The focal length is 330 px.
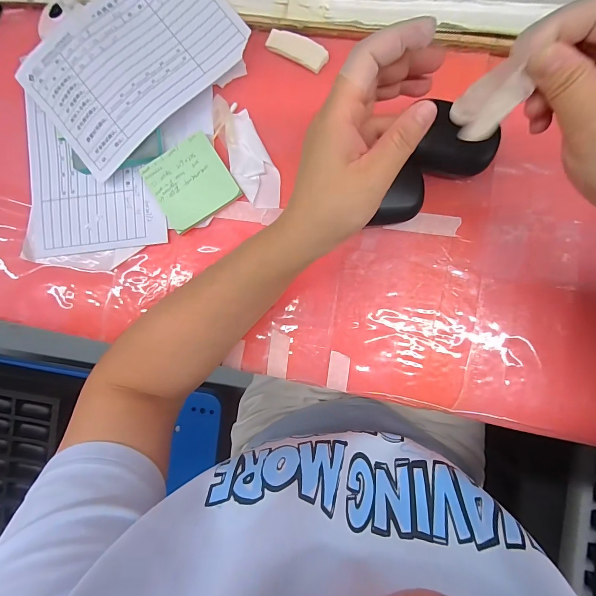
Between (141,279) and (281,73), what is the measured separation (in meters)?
0.254

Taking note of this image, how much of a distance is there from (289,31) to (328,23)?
0.040 metres

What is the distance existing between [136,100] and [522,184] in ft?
1.255

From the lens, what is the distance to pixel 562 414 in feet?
1.005

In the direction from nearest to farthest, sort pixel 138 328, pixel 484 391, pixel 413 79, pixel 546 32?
1. pixel 546 32
2. pixel 413 79
3. pixel 138 328
4. pixel 484 391

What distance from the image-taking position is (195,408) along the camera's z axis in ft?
2.950

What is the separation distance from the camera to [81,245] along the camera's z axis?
34.7 centimetres

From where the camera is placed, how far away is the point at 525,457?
618 mm

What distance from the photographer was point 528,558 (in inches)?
6.80

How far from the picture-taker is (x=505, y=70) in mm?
183

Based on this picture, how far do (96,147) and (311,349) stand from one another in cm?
29.4

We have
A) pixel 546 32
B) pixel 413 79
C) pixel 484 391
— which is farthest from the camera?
pixel 484 391

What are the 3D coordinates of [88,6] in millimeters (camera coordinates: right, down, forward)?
(-209, -291, 329)

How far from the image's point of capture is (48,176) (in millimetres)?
354

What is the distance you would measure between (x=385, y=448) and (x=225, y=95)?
0.364 metres

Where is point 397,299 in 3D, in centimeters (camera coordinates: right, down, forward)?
(9.6, 0.2, 32.0)

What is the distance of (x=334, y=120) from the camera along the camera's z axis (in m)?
0.190

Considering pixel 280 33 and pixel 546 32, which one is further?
pixel 280 33

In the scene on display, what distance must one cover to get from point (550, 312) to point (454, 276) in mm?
94

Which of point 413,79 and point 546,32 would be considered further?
point 413,79

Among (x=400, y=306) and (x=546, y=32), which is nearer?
(x=546, y=32)

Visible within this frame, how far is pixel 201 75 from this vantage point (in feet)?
1.060

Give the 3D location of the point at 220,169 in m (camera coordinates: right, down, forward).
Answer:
(-0.078, -0.129, 0.330)
